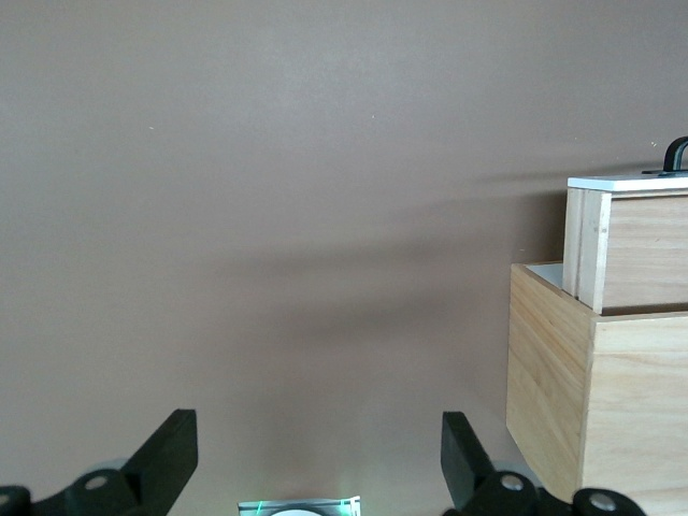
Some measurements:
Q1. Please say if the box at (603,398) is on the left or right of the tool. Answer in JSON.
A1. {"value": "right"}

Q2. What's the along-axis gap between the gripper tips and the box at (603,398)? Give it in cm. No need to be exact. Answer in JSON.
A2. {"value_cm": 21}

